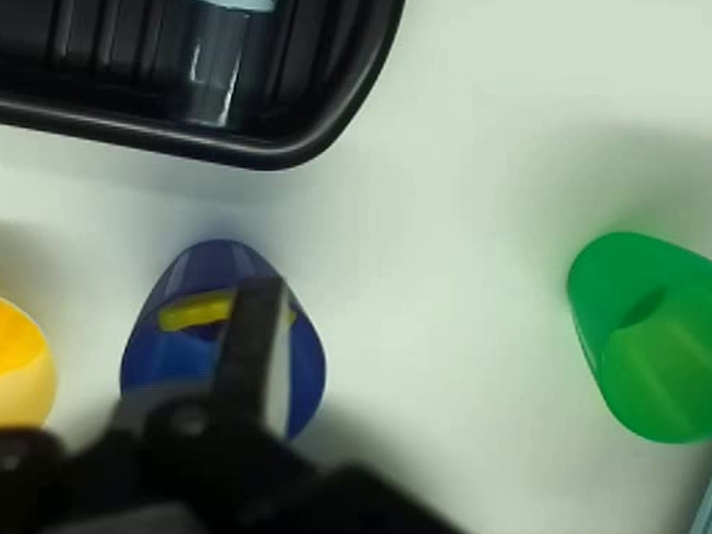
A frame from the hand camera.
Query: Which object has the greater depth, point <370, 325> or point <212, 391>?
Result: point <370, 325>
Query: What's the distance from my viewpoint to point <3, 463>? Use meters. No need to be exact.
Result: 0.11
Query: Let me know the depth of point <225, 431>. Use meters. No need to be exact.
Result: 0.12
